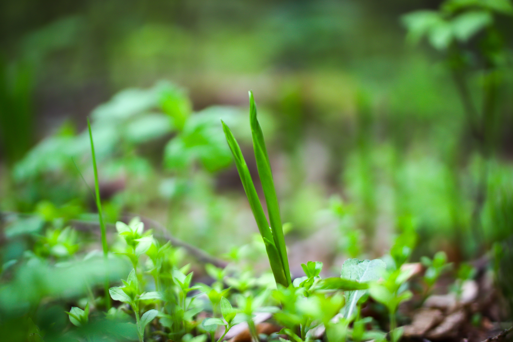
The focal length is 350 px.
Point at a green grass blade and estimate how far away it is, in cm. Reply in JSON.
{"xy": [268, 186], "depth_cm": 21.2}
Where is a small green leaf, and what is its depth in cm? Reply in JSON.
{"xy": [359, 276], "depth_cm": 21.4}
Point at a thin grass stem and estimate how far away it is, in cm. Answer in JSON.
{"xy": [99, 214], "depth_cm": 22.4}
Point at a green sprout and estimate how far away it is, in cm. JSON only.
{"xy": [269, 194], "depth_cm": 21.2}
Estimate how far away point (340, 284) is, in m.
0.189
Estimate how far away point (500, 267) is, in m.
0.277
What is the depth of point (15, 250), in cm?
27.7
